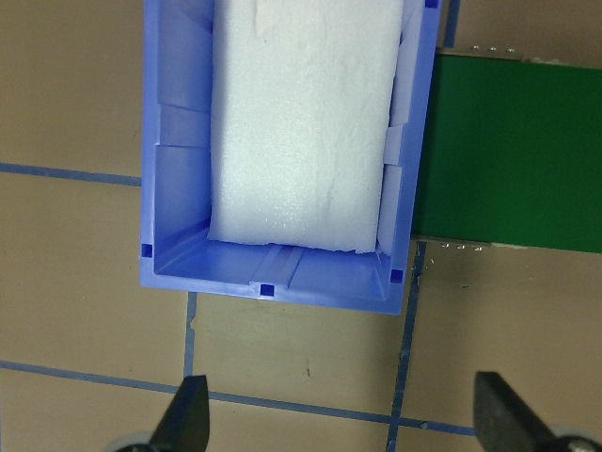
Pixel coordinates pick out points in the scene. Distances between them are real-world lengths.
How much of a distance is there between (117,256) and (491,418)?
0.438 meters

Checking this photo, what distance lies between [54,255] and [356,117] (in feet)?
1.191

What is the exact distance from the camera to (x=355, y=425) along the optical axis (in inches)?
19.34

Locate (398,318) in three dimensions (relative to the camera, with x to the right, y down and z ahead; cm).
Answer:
(10.1, 9.7, 46.5)

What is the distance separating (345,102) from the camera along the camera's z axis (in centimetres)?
40.1

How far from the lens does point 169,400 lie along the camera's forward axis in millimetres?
506

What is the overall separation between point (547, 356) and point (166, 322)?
0.414m

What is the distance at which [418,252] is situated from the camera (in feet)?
1.480

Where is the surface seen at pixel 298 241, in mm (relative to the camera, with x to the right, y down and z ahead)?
(-5, 13, 428)

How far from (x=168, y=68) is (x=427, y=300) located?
33.1cm

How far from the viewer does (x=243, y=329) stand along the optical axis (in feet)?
1.584

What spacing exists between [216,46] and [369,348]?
342 millimetres

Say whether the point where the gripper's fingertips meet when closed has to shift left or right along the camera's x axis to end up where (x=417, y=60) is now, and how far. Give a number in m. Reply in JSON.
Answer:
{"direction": "right", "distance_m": 0.064}

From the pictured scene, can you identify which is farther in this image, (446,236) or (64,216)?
(64,216)

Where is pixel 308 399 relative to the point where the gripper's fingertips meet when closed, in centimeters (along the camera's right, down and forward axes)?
(-0.7, 13.6, 33.1)

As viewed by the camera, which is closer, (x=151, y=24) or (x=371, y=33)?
(x=151, y=24)

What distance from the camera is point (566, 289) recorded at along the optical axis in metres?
0.446

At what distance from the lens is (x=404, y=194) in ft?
1.007

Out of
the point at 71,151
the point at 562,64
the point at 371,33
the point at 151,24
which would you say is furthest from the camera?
the point at 71,151

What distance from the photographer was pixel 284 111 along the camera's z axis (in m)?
0.407

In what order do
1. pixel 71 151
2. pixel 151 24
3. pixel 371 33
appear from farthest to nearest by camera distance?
pixel 71 151 → pixel 371 33 → pixel 151 24

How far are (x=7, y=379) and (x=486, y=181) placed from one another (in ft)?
1.888

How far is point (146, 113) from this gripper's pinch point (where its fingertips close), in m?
0.243

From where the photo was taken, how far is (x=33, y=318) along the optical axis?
0.503 meters

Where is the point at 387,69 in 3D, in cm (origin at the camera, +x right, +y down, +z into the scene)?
(7.5, -14.3, 39.3)

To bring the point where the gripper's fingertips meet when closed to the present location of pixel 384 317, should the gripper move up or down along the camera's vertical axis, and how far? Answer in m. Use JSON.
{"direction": "down", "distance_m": 0.039}
